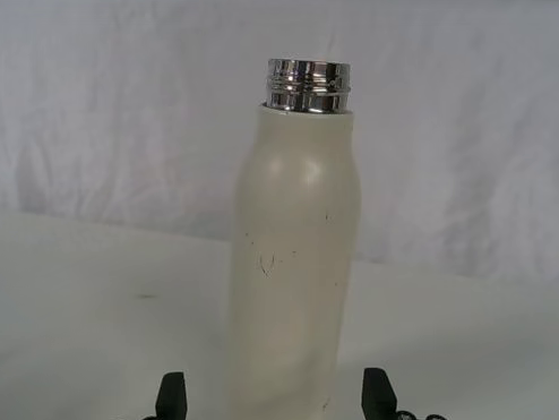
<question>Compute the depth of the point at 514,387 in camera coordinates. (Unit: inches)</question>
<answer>13.7 inches</answer>
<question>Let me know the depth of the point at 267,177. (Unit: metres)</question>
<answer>0.204 metres</answer>
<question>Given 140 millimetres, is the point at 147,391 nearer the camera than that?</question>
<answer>No</answer>
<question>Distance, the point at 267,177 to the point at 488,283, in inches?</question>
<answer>16.8 inches</answer>
